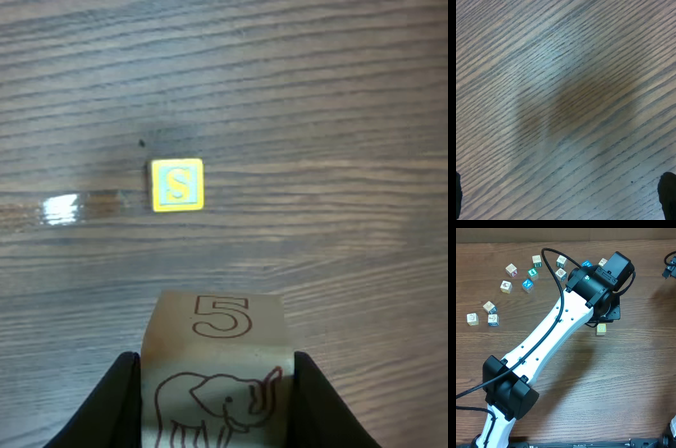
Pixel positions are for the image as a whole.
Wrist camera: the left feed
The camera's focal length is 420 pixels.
Please tell me the depth of the tower at (175, 183) as seen from the camera. Round it. -> 0.25 m
I'm about to grab the tower at (175, 183). How wide is it? Round it. -> 0.03 m
